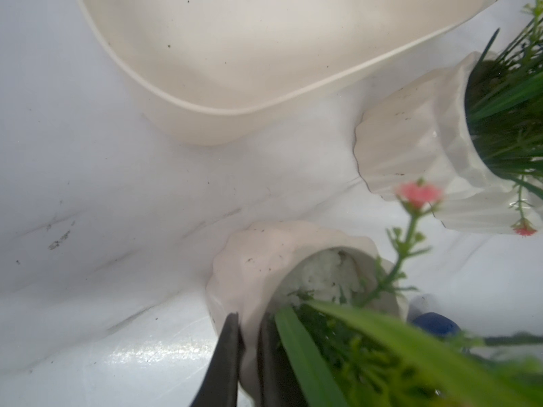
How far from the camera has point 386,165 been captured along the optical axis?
0.187 metres

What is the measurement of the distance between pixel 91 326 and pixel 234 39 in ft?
0.679

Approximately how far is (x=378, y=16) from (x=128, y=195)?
0.271 metres

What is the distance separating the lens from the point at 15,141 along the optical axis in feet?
0.384

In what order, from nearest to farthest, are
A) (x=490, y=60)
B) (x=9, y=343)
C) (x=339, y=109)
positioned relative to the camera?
(x=9, y=343)
(x=490, y=60)
(x=339, y=109)

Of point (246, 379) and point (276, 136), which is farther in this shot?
point (276, 136)

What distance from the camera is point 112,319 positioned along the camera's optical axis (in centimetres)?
13.4

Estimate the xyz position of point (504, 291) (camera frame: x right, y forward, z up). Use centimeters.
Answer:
(26.1, 28.5, -9.3)

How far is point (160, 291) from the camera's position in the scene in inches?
5.70

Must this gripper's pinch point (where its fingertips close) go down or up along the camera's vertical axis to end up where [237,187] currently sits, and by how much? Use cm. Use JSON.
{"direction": "up", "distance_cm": 6.0}

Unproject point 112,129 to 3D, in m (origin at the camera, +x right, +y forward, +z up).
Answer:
(-0.102, 0.137, 0.045)

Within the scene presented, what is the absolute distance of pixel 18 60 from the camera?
4.66 inches

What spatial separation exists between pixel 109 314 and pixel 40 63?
14.8 centimetres

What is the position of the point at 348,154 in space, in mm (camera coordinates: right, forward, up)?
(67, 209, 41)

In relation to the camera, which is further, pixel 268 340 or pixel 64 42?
pixel 64 42

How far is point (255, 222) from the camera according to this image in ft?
0.562

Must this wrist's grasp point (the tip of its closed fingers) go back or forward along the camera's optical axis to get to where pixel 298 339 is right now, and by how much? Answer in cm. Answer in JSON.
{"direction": "back", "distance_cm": 2.3}

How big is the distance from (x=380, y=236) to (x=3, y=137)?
27.8 centimetres

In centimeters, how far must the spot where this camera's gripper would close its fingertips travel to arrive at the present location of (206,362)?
8.8

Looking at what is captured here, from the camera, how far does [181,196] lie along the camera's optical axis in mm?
152

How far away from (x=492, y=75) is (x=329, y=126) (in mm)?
99

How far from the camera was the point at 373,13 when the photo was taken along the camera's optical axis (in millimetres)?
226

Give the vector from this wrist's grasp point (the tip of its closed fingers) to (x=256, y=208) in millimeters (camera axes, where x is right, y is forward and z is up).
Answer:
(-3, 77, 45)

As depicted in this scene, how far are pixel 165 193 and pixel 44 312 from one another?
3.61 inches

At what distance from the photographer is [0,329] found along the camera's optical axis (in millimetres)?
113

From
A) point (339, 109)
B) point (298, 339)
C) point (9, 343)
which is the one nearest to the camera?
point (298, 339)

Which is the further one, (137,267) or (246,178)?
(246,178)
